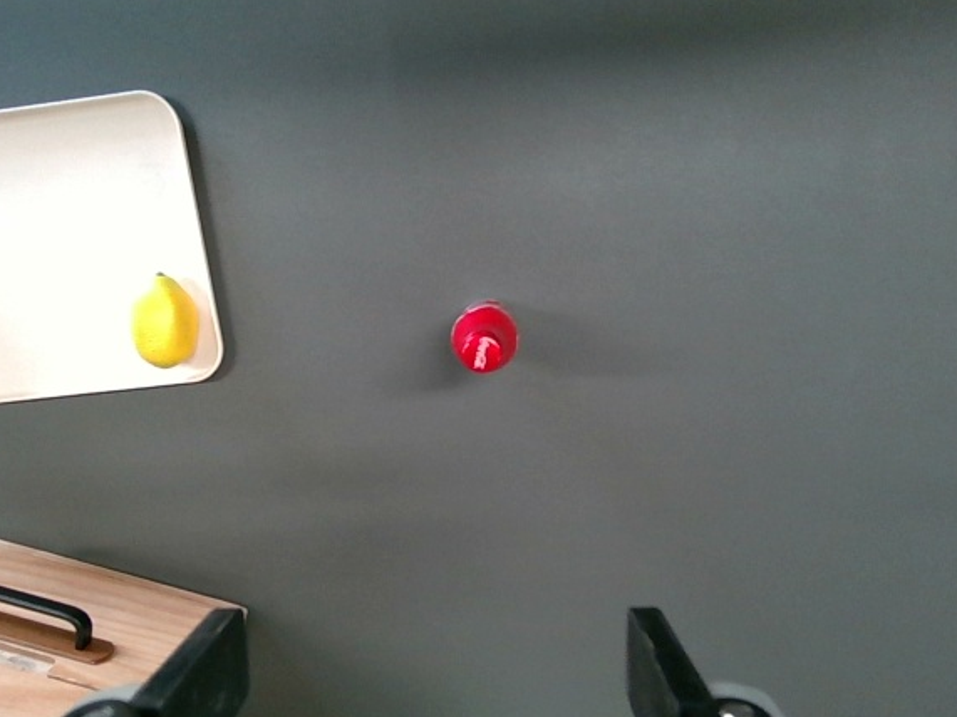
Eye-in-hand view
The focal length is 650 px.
**Question:** Is the bottle at a distance of less than 26 cm from the tips of the gripper fingers? Answer yes or no.
**Answer:** no

